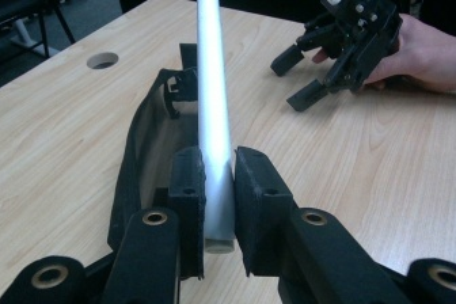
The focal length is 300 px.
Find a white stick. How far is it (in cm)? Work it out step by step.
Position in the image: (212, 107)
Edge pixels: (198, 127), (227, 125)
Apparent span = sqrt((227 - 198)^2 + (127 - 125)^2) = 29 px
Actual span ≈ 1.1 cm
Depth = focal length * actual span / apparent span = 300 * 1.1 / 29 = 11.4 cm
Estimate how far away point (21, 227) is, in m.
0.271
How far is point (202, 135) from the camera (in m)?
0.115
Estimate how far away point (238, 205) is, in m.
0.094
